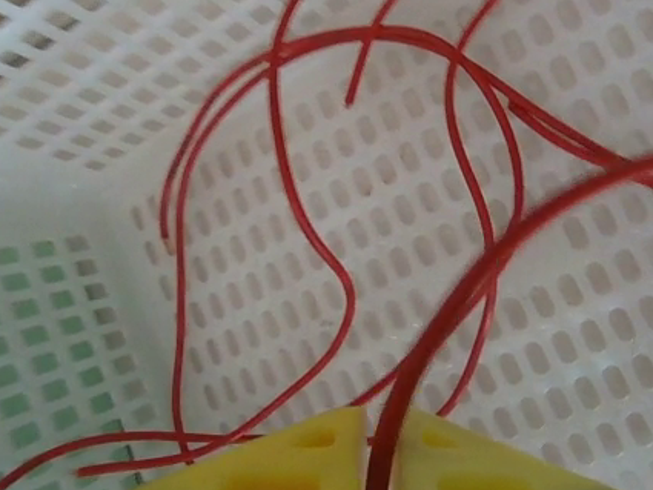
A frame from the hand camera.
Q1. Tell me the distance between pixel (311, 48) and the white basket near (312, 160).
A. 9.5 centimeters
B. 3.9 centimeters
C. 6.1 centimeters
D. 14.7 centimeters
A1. B

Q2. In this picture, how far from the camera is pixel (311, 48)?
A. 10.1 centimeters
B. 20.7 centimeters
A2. B

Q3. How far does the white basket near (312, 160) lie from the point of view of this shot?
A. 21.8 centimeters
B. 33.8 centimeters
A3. A

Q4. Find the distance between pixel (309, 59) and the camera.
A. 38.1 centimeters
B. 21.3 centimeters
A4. B

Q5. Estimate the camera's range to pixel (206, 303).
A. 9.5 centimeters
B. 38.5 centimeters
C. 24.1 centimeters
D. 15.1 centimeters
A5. C

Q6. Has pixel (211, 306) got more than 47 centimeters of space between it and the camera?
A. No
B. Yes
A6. A

